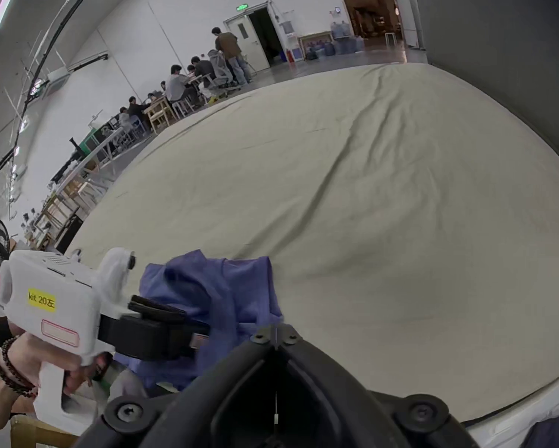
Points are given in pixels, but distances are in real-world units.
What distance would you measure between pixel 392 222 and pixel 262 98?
0.959 metres

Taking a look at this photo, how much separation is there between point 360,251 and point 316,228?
0.251ft

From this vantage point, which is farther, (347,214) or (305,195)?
(305,195)

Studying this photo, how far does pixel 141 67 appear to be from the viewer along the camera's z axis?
17.073 ft

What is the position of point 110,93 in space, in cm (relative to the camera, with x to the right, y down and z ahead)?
(-691.8, -552.1, 580.1)

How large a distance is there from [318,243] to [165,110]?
567.7 centimetres

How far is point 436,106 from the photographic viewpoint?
45.2 centimetres

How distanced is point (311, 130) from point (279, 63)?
23.736 feet

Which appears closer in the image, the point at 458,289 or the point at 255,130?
the point at 458,289

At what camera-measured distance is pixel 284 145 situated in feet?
1.720

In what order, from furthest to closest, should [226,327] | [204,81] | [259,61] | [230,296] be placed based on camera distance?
[259,61], [204,81], [230,296], [226,327]

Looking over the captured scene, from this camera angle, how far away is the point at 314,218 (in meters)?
0.330

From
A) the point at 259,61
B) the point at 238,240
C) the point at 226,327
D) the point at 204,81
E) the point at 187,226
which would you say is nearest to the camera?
the point at 226,327

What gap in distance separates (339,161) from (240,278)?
299 mm

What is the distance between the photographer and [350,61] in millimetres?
3575

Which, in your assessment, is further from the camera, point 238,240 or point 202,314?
point 238,240

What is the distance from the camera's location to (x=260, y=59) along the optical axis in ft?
17.751

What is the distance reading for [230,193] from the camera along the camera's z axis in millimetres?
457

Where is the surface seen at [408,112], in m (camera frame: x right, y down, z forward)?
(0.355, -0.311, 0.465)

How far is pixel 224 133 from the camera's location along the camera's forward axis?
2.458ft

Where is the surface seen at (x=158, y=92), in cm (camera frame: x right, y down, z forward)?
(-394.1, -437.5, 538.1)

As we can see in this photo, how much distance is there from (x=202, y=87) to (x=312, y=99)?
447.2 cm

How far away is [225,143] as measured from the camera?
2.216 feet
